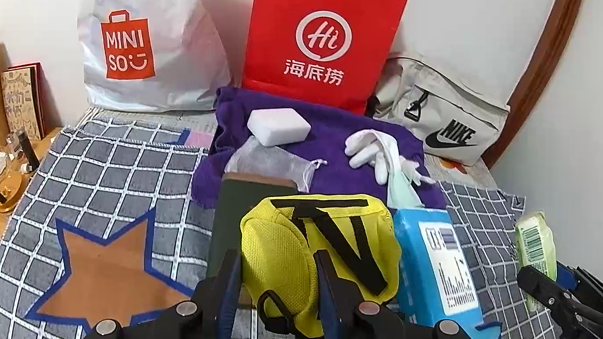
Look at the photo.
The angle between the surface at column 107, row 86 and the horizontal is 70 degrees.
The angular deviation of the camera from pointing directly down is 48 degrees.
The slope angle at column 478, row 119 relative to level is 59 degrees.
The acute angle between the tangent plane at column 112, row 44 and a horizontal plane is 89 degrees.
